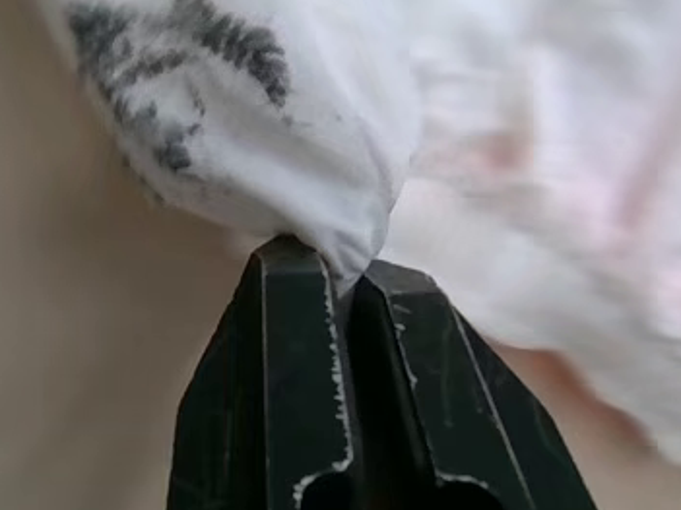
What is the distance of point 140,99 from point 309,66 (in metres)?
0.02

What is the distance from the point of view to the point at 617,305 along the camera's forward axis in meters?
0.16

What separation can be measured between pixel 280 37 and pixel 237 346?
31 millimetres

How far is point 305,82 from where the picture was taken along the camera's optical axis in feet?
0.26

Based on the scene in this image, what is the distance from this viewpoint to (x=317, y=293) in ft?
0.25

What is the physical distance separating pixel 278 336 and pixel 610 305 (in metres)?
0.11

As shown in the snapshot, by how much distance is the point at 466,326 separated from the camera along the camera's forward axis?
0.07 m

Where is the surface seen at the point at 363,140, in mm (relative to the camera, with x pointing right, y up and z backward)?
(2, 12, -82)

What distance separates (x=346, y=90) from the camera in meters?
0.08

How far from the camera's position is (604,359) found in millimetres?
167

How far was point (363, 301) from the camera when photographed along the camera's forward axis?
0.08 meters

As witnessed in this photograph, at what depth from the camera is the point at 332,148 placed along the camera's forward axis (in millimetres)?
81

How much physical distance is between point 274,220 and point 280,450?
1.21 inches

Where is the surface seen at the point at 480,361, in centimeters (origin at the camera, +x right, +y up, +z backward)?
(1.3, -0.9, -7.1)

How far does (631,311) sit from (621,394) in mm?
25

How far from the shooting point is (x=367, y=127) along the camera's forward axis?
3.25 inches

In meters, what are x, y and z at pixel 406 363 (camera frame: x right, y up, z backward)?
(0.006, -0.009, -0.069)
